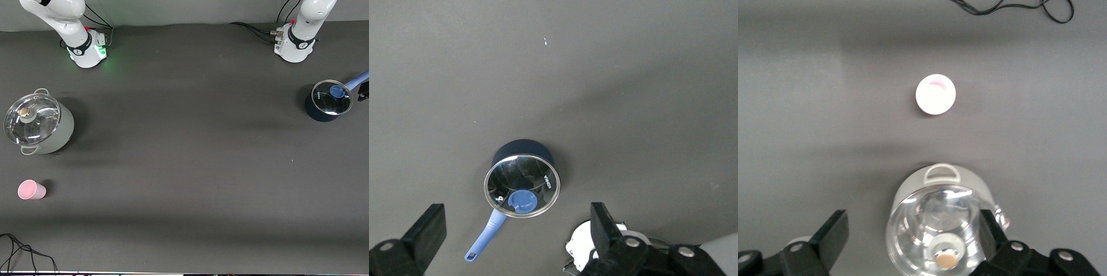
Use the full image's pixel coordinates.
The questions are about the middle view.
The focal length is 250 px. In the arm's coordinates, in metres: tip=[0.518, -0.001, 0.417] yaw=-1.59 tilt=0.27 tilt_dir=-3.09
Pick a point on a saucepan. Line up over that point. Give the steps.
Saucepan: pixel (522, 185)
Where the gripper would land: (525, 86)
Gap right in the picture ≈ -0.012 m
Gap up in the picture ≈ -0.202 m
Picture right, in the arm's axes = (cos(yaw), sin(yaw)) = (cos(-1.59), sin(-1.59)) = (-0.019, -1.000)
Picture up, in the arm's axes = (-sin(yaw), cos(yaw)) = (1.000, -0.019)
Move = gap right × picture right + gap up × picture up = -0.012 × (-0.019, -1.000) + (-0.202) × (1.000, -0.019) = (-0.202, 0.016) m
Target = tip + move = (0.518, -0.001) + (-0.202, 0.016) = (0.316, 0.015) m
Distance to move = √((-0.202)² + 0.016²) = 0.203 m
Lined up before the move (within 0.02 m)? 0.203 ≥ 0.02, so no
